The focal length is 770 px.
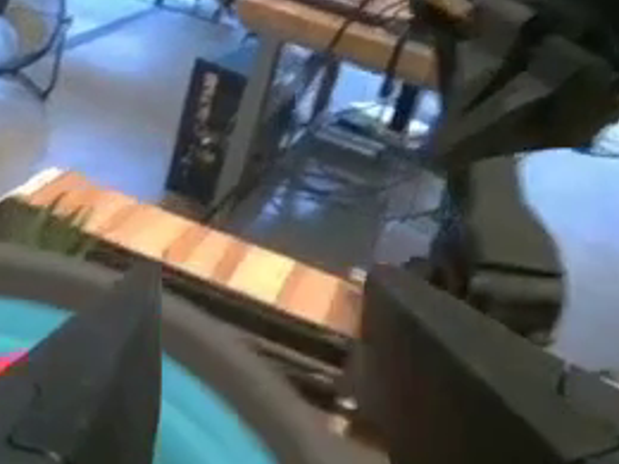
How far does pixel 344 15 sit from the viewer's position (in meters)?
1.806

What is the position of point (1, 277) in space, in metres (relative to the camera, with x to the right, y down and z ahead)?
(-0.102, 0.015, 0.247)

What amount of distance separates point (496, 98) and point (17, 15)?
2.951 meters

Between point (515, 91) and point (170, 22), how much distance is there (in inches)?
170.54

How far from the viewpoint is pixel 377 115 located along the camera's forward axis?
3.119m

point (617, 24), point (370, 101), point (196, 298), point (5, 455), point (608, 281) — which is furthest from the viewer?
point (370, 101)

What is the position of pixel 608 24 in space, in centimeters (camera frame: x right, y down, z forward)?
(13.0, -9.2, 35.1)

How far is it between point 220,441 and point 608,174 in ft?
12.740

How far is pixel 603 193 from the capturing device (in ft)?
11.795

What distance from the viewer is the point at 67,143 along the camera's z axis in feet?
8.969

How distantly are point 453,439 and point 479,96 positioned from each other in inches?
11.69

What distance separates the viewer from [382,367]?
100 millimetres

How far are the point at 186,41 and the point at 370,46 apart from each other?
2727 mm

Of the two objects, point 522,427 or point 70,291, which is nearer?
point 522,427

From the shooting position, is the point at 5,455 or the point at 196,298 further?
the point at 196,298

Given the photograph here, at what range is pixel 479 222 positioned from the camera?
0.516 metres

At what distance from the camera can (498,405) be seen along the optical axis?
0.072m

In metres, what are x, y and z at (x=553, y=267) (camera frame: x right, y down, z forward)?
(0.152, 0.021, 0.517)

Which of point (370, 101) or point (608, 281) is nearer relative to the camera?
point (608, 281)

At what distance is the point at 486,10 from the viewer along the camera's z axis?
0.361 meters

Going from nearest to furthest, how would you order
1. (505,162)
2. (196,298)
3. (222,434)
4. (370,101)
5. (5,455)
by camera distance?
(5,455) → (222,434) → (505,162) → (196,298) → (370,101)

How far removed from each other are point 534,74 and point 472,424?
0.303m

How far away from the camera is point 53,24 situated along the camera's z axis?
2957mm
